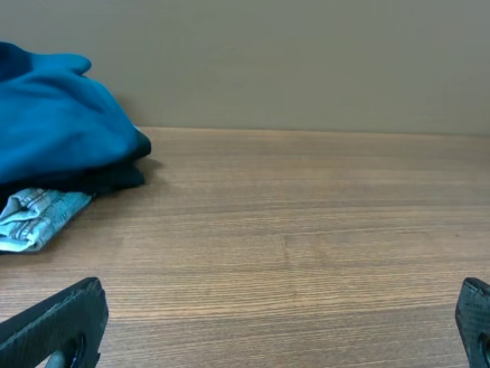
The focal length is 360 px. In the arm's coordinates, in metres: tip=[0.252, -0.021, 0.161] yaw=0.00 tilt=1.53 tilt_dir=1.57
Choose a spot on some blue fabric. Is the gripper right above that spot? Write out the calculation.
Blue fabric: pixel (27, 121)
Where the gripper would land: below the picture
Offset right in the picture ≈ -0.240 m
Offset up in the picture ≈ 0.253 m
Picture right, in the arm's axes = (cos(yaw), sin(yaw)) = (cos(0.00), sin(0.00)) = (1.000, 0.000)
Picture up, in the arm's axes = (-sin(yaw), cos(yaw)) = (0.000, 1.000)
Move = offset right × picture right + offset up × picture up = -0.240 × (1.000, 0.000) + 0.253 × (0.000, 1.000) = (-0.240, 0.253) m
Target = tip + move = (0.252, -0.021) + (-0.240, 0.253) = (0.012, 0.232) m
Distance to move = √((-0.240)² + 0.253²) = 0.349 m
Lined up (within 0.02 m)? 0.349 ≥ 0.02, so no
